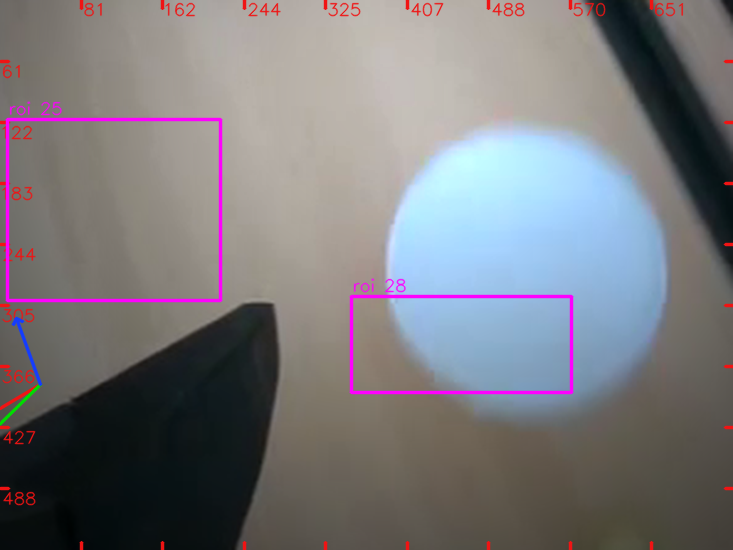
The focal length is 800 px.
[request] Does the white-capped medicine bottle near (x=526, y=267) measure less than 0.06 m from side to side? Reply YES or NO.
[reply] YES
